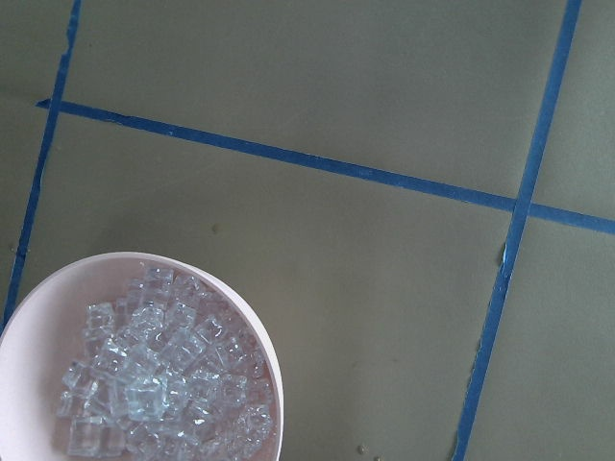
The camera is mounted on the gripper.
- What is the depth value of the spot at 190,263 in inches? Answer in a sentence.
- The spot at 190,263 sits 14.9 inches from the camera.
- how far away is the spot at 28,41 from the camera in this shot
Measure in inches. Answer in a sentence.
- The depth of the spot at 28,41 is 15.8 inches.
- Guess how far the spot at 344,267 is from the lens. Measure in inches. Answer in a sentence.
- The camera is separated from the spot at 344,267 by 14.1 inches.
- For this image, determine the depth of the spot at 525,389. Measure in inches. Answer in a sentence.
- The scene depth at the spot at 525,389 is 13.3 inches.
